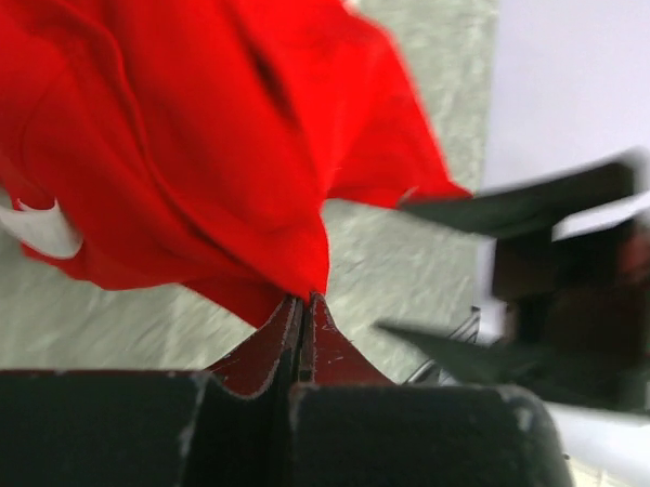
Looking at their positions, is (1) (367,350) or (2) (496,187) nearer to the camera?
(1) (367,350)

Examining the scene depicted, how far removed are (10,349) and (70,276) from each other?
0.147 ft

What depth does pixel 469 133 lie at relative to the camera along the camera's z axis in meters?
0.605

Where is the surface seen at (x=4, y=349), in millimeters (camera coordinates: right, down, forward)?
(-149, 49, 194)

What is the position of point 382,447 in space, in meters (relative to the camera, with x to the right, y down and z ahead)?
(0.004, 0.015, 0.030)

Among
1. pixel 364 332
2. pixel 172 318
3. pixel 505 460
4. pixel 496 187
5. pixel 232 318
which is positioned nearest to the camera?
pixel 505 460

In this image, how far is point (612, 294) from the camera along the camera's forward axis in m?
0.195

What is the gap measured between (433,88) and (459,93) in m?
0.082

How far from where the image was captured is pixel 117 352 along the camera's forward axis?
23.9 cm

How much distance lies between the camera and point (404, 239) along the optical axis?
1.634ft

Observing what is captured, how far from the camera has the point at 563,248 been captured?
0.231 m

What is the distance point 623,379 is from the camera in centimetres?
16.9

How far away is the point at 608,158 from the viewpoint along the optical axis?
1.971 ft

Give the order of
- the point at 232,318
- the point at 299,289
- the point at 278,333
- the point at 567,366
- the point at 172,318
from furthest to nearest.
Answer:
the point at 232,318
the point at 172,318
the point at 567,366
the point at 299,289
the point at 278,333

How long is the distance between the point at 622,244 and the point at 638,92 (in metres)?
0.489

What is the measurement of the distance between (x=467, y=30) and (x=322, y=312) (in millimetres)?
546

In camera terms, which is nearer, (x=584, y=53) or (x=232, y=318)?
(x=232, y=318)

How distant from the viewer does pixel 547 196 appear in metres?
0.215

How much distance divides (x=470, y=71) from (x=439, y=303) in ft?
1.070

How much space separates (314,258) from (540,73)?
62.9 cm

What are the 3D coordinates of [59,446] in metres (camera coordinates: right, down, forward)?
(-0.019, 0.015, 0.030)

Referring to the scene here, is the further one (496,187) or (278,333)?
(496,187)

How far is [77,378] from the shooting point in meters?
0.034
